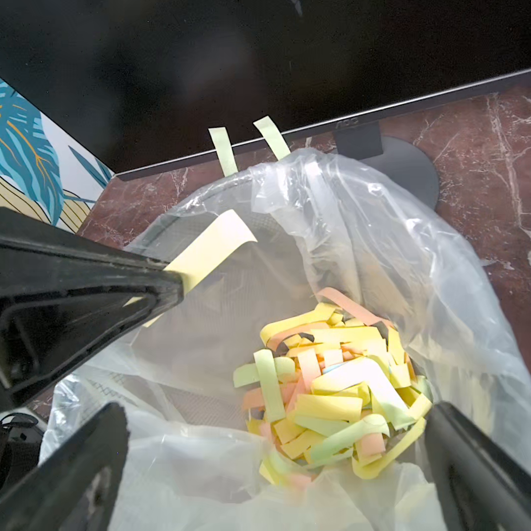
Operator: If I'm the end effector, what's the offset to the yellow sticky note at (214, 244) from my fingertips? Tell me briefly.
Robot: 3 centimeters left, 1 centimeter up and 7 centimeters forward in the gripper frame.
